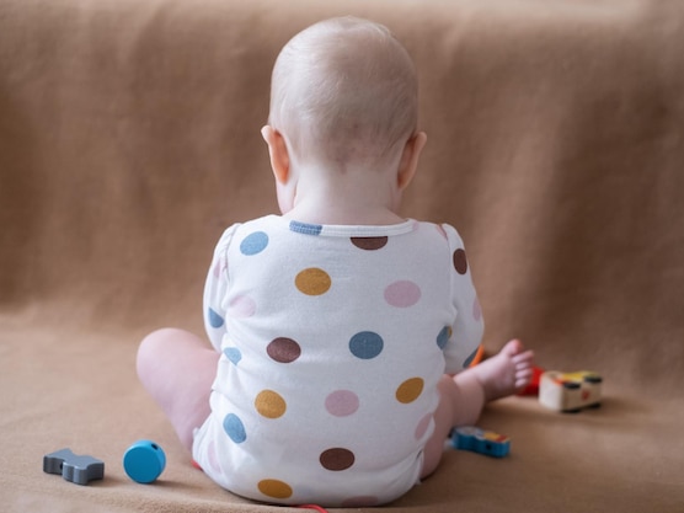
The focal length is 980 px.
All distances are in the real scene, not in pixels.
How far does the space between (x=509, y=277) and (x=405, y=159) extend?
2.07 ft

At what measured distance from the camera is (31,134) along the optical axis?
180cm

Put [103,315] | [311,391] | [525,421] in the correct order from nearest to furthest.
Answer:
1. [311,391]
2. [525,421]
3. [103,315]

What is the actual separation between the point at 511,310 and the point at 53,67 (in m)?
0.94

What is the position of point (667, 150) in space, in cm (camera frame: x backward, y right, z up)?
(-162, 54, 18)

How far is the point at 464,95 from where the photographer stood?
169 cm

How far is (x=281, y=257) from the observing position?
1029 millimetres

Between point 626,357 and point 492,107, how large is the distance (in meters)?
0.48

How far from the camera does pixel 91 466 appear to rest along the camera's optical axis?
3.59ft

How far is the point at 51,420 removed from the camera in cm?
132

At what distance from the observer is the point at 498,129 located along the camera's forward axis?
5.51ft

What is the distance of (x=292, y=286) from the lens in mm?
1023

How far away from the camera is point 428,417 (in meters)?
1.12

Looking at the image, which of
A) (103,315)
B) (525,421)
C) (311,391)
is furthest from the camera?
(103,315)

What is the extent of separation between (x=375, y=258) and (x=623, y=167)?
2.48 feet

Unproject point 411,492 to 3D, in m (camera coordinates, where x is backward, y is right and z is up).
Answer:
(-1.16, 0.08, -0.28)

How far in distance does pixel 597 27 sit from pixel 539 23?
0.32 ft

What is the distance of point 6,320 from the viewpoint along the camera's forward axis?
5.70ft

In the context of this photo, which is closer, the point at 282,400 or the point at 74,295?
the point at 282,400

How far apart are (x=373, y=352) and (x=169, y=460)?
0.35 m

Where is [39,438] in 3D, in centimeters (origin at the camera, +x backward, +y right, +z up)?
(-124, -38, -23)

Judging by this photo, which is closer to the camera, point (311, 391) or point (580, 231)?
point (311, 391)
